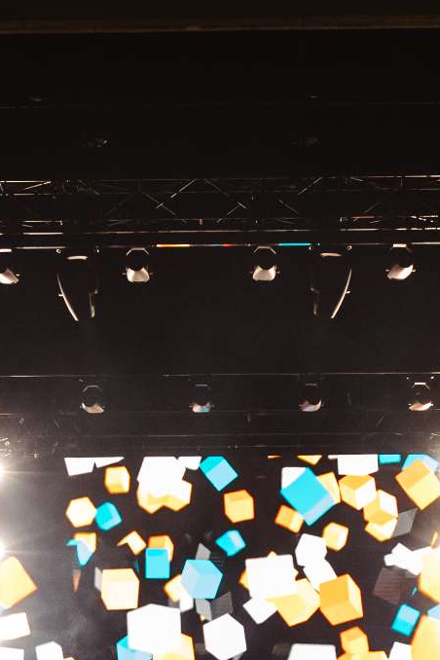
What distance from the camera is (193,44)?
296 inches

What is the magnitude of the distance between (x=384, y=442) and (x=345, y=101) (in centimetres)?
787

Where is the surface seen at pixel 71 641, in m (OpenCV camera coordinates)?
(-2.00, 4.18, 16.62)

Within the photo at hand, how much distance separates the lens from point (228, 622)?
16.6 metres

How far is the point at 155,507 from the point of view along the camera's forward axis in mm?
17187

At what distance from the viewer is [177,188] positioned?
32.6 ft

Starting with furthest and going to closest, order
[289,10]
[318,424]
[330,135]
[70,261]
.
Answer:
[318,424] > [70,261] > [330,135] > [289,10]

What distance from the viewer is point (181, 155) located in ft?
28.5

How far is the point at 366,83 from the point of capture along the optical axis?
7793 mm

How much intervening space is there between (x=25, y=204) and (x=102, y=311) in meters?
1.44

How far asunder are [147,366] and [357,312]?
190cm

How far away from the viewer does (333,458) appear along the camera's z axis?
674 inches

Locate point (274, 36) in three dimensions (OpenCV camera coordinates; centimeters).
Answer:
(31, -165, 738)

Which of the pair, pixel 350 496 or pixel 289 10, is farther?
pixel 350 496

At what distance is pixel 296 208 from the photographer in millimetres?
9797

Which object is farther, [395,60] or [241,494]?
[241,494]

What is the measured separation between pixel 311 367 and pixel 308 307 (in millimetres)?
537

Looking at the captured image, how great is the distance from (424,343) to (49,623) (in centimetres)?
800

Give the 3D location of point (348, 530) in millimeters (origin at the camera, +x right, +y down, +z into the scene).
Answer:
(1738, 2709, 16862)

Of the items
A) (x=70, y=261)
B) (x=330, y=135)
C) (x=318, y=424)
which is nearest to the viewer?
(x=330, y=135)

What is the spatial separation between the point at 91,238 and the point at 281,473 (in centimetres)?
801

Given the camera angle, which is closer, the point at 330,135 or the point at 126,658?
the point at 330,135

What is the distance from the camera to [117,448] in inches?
613
